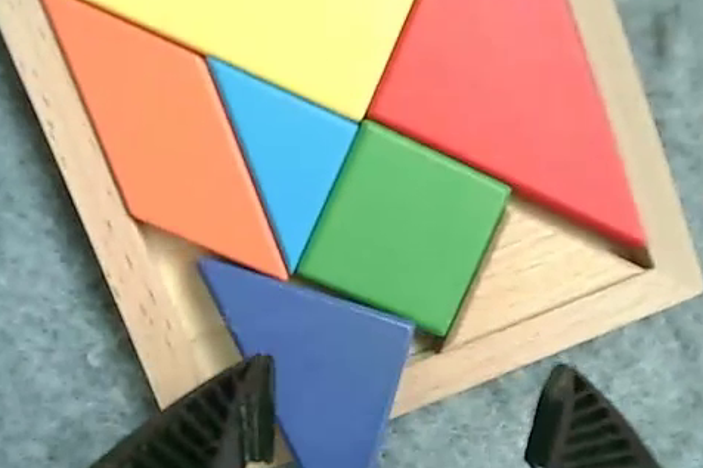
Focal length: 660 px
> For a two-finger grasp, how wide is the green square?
About 3.5cm across.
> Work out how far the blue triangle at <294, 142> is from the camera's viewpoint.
Close to 13.6cm.
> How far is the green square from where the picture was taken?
Estimated at 14.0cm.
